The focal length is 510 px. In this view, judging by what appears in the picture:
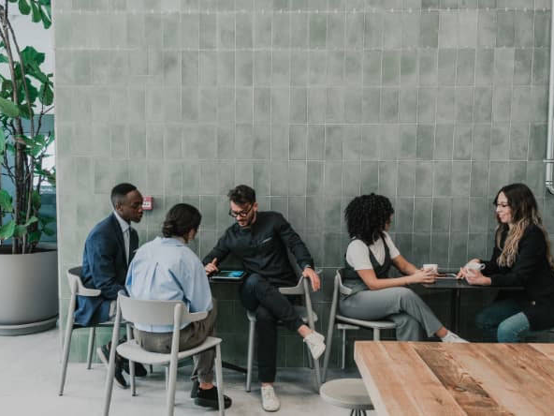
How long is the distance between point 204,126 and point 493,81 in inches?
82.9

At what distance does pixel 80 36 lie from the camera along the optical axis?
3.67 metres

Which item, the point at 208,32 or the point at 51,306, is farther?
the point at 51,306

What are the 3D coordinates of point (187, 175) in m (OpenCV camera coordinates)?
(-0.66, -0.24, 3.78)

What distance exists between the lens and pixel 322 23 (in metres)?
3.69

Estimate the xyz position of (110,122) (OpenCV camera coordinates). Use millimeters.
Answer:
(-1227, -633, 3738)

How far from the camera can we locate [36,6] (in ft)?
14.4

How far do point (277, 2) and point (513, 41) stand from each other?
170 cm

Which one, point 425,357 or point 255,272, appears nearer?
point 425,357

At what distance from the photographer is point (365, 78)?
147 inches

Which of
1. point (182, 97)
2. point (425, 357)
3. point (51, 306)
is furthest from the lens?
point (51, 306)

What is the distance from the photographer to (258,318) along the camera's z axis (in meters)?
3.33

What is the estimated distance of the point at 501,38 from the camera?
3721mm

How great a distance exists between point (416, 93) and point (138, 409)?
2.84m

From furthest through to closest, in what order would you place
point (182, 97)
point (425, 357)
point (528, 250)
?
point (182, 97)
point (528, 250)
point (425, 357)

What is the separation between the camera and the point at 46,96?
445cm

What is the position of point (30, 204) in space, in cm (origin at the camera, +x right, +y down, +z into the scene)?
(-218, -3, 445)

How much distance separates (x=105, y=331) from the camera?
3.85 meters

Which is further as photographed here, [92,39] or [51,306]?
[51,306]

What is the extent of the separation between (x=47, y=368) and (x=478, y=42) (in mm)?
3912

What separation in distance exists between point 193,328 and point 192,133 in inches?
63.3

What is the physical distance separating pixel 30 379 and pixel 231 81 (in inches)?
99.8

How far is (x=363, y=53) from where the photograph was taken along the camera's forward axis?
3.72 meters
